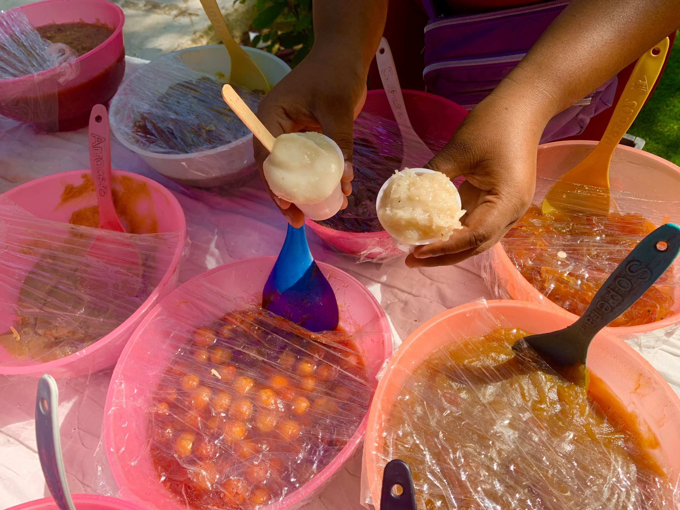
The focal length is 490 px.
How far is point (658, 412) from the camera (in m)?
0.446
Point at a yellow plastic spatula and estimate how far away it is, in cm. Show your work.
Location: (596, 162)
Endpoints: (566, 213), (667, 37)
Apparent size = √((667 - 566)² + (213 - 37)²) = 203 px
Real size ≈ 25.4 cm
Depth = focal length × real size / apparent size = 490 × 25.4 / 203 = 61.3 cm
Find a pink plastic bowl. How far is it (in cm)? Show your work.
Location: (424, 125)
Endpoints: (348, 251), (432, 94)
Apparent size = √((432 - 348)² + (251 - 94)²) = 178 px
Real size ≈ 26.5 cm
Depth = focal length × real size / apparent size = 490 × 26.5 / 178 = 72.9 cm
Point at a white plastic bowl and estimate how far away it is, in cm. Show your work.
Location: (209, 160)
Endpoints: (168, 177), (255, 48)
Apparent size = √((255 - 168)² + (177 - 48)²) = 156 px
Real size ≈ 21.7 cm
Depth = focal length × real size / apparent size = 490 × 21.7 / 156 = 68.2 cm
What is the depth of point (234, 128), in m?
0.731
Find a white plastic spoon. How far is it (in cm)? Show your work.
Location: (400, 111)
Endpoints: (381, 40), (419, 166)
Apparent size = √((419 - 381)² + (166 - 40)²) = 132 px
Real size ≈ 18.8 cm
Depth = focal length × real size / apparent size = 490 × 18.8 / 132 = 69.8 cm
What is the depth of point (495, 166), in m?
0.471
